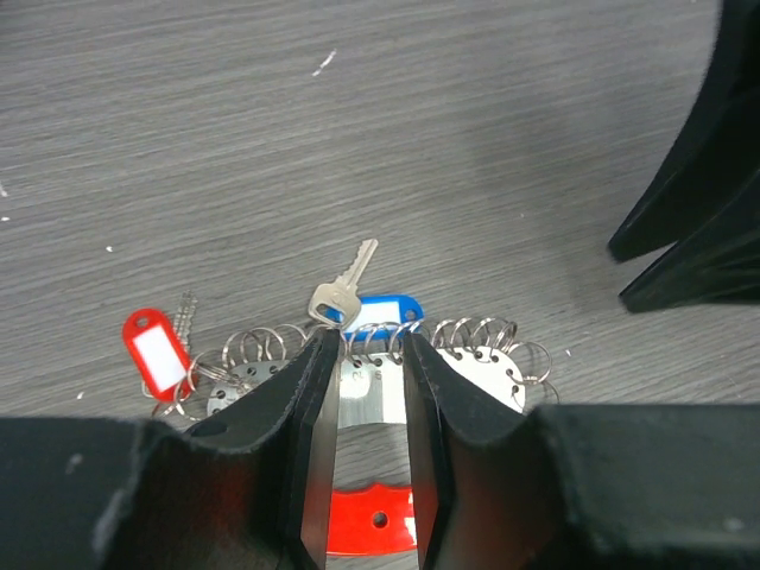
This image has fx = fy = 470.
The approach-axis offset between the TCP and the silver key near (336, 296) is 0.066 metres.
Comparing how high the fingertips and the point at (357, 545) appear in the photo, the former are higher.
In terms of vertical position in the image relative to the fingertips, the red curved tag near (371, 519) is further down.
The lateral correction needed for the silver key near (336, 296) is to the left.
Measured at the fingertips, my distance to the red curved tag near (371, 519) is 0.100 metres.
